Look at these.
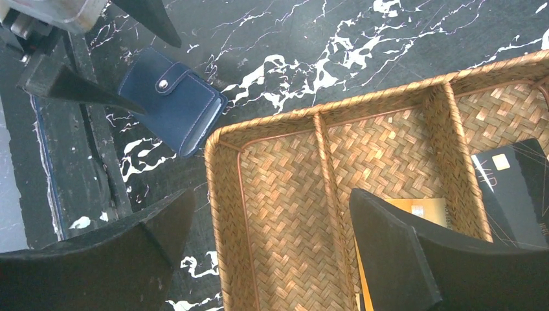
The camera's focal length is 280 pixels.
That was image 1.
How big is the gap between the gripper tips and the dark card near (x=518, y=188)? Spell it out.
Nineteen centimetres
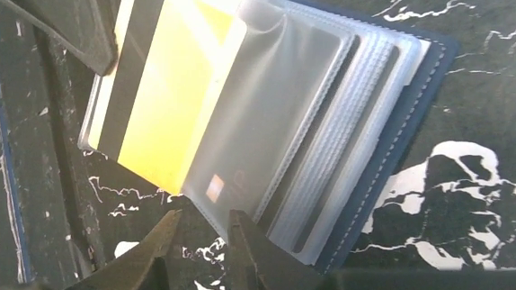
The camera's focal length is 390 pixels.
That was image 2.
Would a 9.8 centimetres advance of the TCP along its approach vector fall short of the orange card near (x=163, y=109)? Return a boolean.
False
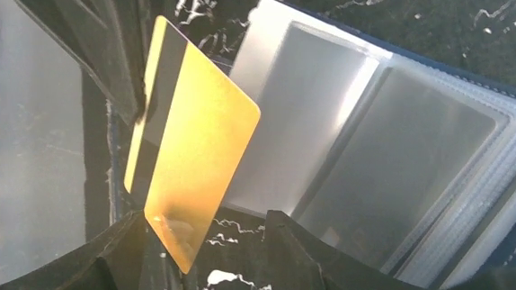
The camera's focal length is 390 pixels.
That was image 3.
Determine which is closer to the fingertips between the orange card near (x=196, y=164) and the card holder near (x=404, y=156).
The orange card
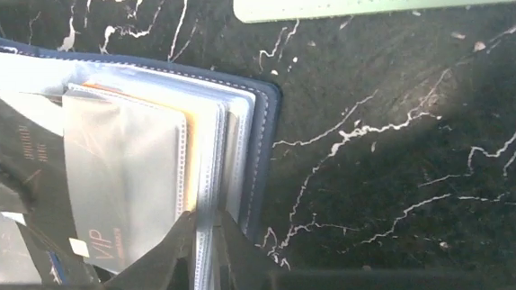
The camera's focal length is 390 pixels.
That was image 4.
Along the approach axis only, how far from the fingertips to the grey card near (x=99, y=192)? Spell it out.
One centimetre
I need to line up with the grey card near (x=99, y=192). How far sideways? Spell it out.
Left: four centimetres
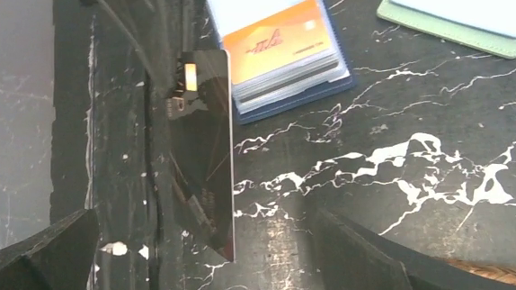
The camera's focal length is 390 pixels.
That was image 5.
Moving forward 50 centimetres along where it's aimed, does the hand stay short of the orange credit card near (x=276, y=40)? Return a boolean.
False
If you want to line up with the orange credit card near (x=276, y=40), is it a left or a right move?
Right
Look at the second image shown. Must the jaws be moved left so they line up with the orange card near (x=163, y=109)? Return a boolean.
True
